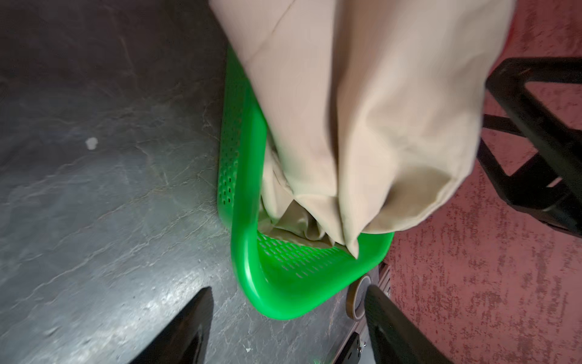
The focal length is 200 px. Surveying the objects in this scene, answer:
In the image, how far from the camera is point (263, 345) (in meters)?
0.258

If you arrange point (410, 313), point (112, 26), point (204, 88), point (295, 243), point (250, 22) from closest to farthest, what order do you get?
point (250, 22) → point (112, 26) → point (204, 88) → point (295, 243) → point (410, 313)

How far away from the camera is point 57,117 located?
122 mm

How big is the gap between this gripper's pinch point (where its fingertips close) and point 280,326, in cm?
23.1

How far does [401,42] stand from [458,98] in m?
0.055

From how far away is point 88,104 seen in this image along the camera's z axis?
0.132m

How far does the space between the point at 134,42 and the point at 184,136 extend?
0.067m

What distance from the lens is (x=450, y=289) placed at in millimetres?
499

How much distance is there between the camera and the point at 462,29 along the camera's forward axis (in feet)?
0.369

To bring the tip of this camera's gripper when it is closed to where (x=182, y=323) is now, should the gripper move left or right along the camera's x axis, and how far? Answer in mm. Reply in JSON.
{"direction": "left", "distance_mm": 36}

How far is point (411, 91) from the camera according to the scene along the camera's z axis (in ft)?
0.416

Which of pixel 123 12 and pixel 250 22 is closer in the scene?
pixel 250 22

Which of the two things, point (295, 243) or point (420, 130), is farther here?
point (295, 243)

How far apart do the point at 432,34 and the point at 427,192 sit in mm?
106

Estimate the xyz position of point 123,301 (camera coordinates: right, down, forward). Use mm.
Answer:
(-124, 84, 152)

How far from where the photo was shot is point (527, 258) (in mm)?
390

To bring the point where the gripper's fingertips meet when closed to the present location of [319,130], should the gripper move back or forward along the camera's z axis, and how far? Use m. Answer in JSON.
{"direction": "forward", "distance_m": 0.033}

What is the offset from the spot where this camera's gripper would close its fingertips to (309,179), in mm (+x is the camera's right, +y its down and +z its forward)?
(15, -52, 47)

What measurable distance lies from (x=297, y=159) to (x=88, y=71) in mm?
144

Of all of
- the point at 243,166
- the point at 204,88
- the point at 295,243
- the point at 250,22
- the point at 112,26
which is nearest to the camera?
the point at 250,22

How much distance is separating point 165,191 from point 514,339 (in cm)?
72.3

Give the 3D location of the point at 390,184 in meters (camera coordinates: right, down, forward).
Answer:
(0.086, 0.003, 0.174)

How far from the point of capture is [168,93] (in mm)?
163

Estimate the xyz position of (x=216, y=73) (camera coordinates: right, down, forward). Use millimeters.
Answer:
(-67, -93, 190)

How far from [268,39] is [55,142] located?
14.0 centimetres

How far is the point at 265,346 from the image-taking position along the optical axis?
0.261 metres

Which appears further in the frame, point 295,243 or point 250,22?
point 295,243
